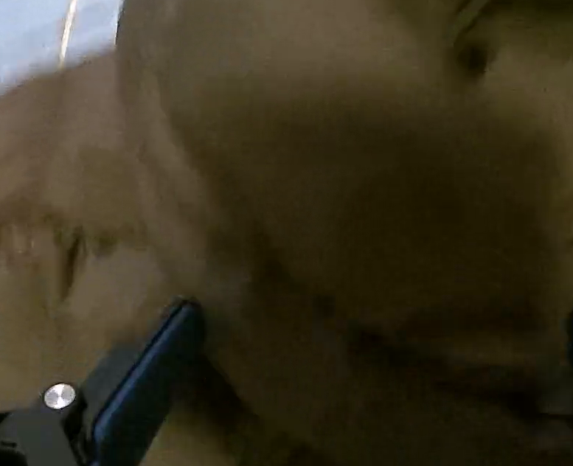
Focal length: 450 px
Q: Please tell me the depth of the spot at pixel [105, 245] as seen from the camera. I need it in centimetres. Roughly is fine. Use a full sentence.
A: Seen from the camera, the spot at pixel [105, 245] lies at a depth of 17 centimetres.
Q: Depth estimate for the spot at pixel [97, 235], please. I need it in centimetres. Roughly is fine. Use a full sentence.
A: In camera coordinates, the spot at pixel [97, 235] has a depth of 17 centimetres.
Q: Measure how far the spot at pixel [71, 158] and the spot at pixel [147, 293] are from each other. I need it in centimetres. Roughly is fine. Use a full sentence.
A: The distance of the spot at pixel [71, 158] from the spot at pixel [147, 293] is about 7 centimetres.
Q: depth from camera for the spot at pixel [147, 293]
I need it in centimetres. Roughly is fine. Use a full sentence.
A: The distance from the camera to the spot at pixel [147, 293] is 16 centimetres.
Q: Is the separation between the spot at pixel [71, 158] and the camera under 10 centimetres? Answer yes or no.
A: no
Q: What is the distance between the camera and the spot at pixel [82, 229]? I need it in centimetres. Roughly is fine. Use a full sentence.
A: The photo places the spot at pixel [82, 229] at a depth of 17 centimetres.
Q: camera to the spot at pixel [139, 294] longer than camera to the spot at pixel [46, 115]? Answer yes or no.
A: no
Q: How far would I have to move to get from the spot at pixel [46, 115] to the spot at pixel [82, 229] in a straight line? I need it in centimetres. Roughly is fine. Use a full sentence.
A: The direct distance between the spot at pixel [46, 115] and the spot at pixel [82, 229] works out to 6 centimetres.
